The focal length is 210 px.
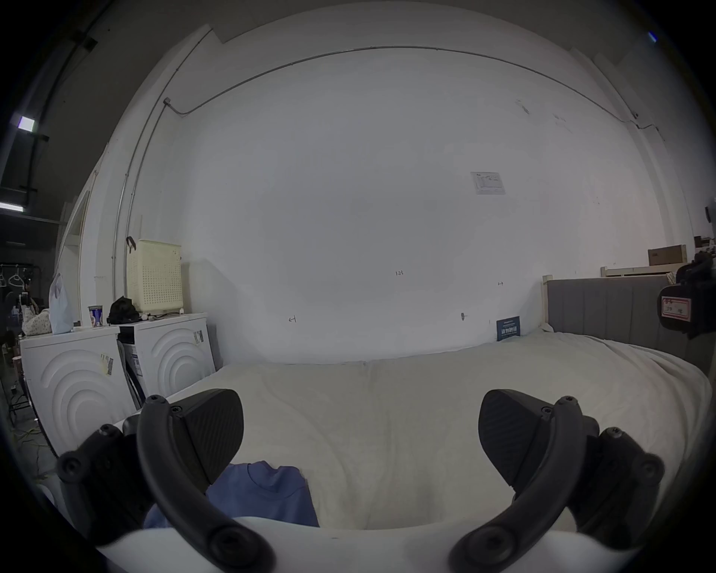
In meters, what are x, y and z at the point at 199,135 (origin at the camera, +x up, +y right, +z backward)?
(1.472, -1.534, -1.312)

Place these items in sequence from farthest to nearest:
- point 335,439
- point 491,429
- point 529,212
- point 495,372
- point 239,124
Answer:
point 239,124, point 529,212, point 495,372, point 335,439, point 491,429

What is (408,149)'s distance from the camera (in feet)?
3.741

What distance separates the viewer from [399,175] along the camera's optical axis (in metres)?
1.148

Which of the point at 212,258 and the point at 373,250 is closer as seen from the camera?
the point at 373,250

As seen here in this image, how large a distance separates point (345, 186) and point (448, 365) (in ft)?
3.669

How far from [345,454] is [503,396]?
493 millimetres

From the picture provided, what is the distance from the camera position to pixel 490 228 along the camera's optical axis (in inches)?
43.09

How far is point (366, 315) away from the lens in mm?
1166

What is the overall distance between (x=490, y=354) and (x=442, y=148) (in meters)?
1.253

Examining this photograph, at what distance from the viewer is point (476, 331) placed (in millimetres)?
1100

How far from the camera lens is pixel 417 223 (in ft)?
3.741

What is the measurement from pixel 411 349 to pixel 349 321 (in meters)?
0.384

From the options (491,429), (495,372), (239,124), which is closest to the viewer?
(491,429)

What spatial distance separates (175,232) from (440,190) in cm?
205.1

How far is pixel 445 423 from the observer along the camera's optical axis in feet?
1.537

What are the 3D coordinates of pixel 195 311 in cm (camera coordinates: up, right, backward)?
(-18.5, -123.2, -129.8)

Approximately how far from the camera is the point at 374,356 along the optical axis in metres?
1.156

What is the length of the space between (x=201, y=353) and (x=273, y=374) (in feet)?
1.839

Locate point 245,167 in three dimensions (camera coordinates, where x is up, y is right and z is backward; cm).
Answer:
(87.3, -82.2, -125.1)

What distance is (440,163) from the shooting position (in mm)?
1122

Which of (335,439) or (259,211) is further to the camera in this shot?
(259,211)

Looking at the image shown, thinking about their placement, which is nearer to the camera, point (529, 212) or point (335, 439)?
point (335, 439)
